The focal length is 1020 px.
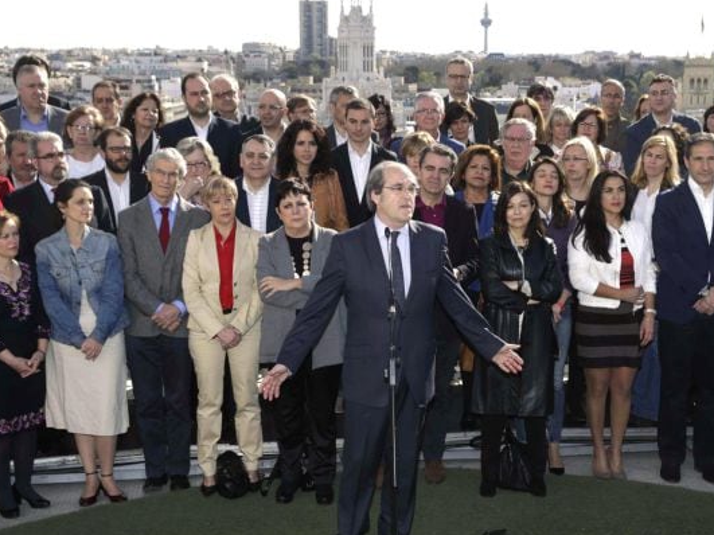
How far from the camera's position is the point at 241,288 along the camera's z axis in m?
5.30

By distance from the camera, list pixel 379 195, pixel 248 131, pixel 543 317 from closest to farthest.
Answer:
pixel 379 195, pixel 543 317, pixel 248 131

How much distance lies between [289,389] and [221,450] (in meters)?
0.77

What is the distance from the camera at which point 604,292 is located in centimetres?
533

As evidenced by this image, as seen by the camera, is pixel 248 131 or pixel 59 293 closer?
pixel 59 293

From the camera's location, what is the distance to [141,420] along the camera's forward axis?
5.50m

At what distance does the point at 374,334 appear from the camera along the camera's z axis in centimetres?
424

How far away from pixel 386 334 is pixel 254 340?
51.5 inches

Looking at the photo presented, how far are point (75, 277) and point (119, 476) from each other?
1.17m

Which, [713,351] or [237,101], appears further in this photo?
[237,101]

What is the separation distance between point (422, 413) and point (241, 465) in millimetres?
1405

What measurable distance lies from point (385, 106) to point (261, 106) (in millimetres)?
1305

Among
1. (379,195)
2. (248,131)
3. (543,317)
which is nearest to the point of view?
(379,195)

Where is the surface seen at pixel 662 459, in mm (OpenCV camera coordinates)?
(1711, 1075, 5617)

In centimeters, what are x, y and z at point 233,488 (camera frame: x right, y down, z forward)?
(-64, 115, 530)

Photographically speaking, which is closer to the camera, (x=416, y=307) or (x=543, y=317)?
(x=416, y=307)

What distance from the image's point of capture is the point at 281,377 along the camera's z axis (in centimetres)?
417

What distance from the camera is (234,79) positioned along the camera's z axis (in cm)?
809

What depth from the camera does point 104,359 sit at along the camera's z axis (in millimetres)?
5265

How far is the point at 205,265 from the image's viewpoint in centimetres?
525

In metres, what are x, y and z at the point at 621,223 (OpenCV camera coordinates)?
(1.43, -0.24, 5.44)

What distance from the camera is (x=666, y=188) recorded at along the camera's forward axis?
5.86m

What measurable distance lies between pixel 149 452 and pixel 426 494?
1.50 m
